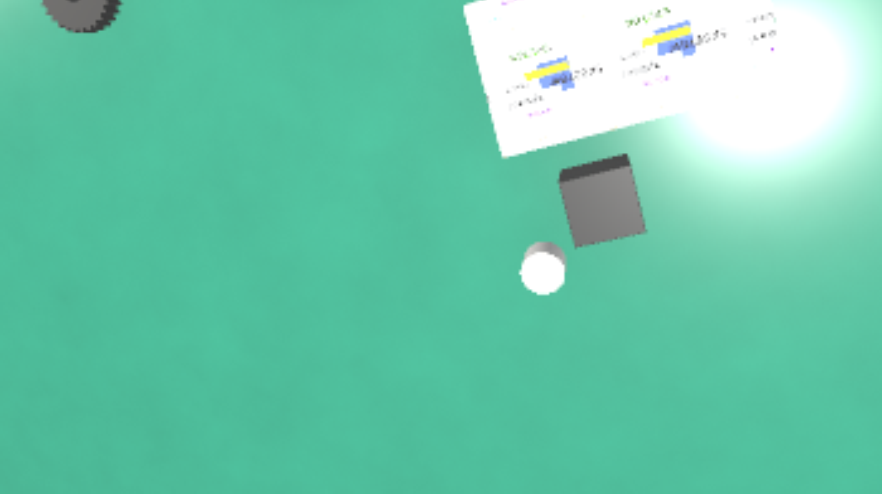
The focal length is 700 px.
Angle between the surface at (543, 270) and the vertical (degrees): 89
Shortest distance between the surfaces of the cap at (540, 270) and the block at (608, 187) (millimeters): 13
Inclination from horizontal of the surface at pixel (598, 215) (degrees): 0
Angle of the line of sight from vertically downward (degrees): 20
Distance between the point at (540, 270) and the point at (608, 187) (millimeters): 58
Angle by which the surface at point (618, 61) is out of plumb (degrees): 90
